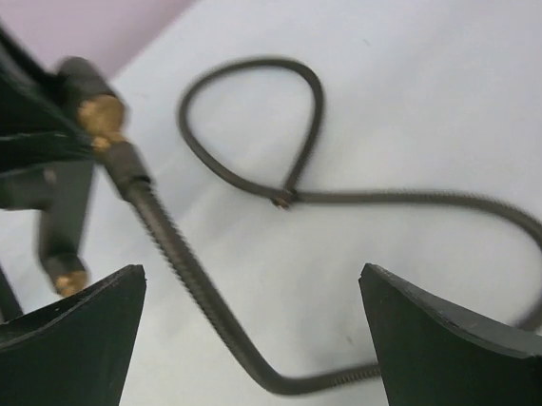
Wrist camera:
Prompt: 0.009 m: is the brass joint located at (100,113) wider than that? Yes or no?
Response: yes

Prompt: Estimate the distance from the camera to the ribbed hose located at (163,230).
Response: roughly 0.185 m

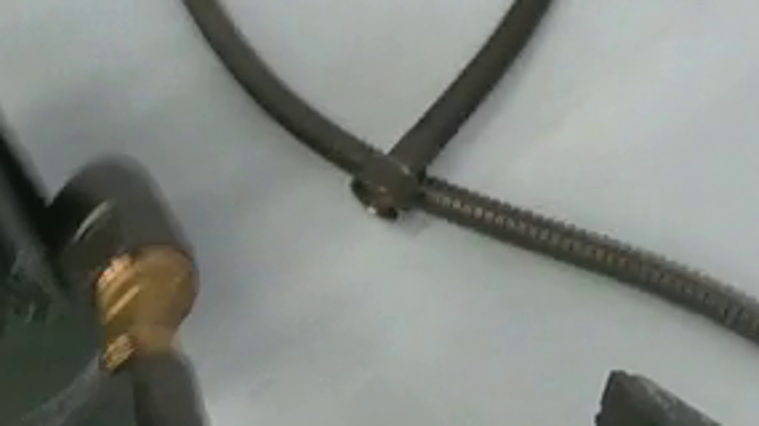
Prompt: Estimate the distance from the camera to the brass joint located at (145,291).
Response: roughly 0.259 m

